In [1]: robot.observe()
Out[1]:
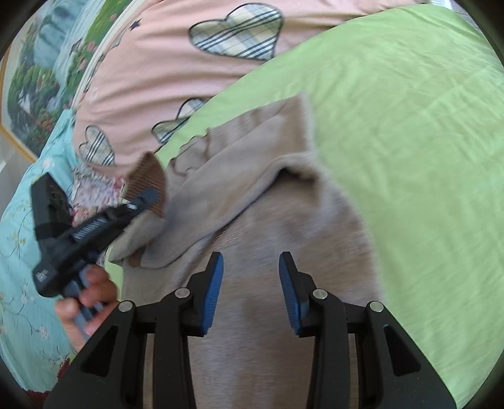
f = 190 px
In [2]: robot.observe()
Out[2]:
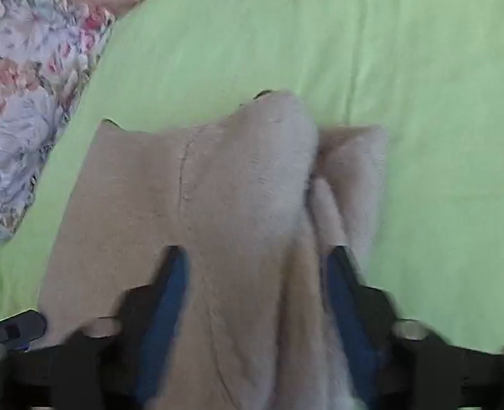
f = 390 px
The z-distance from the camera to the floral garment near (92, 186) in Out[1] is fifty-seven centimetres.
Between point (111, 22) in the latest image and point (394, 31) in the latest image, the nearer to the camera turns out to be point (394, 31) in the latest image.
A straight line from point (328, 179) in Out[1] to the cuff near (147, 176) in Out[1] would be nineteen centimetres long.
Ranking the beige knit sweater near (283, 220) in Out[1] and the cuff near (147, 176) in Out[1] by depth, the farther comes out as the cuff.
